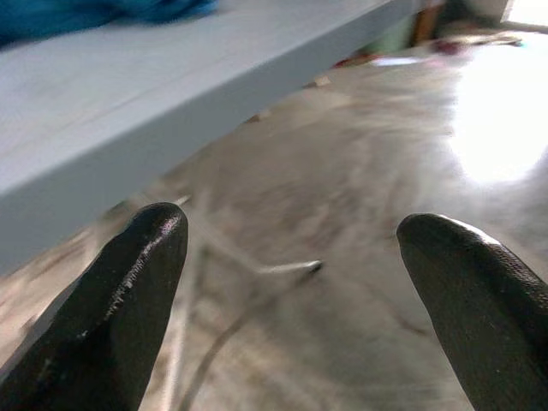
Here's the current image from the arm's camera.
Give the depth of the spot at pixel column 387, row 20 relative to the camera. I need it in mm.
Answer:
The depth is 445 mm.
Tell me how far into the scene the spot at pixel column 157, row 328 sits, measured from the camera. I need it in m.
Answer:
Close to 0.081 m.
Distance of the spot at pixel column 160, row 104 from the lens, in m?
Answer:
0.229 m, roughly.
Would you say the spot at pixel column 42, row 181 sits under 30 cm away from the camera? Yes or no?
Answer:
yes
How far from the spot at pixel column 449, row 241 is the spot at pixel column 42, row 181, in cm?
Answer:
About 18.5 cm.
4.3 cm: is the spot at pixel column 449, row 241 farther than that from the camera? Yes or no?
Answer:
yes
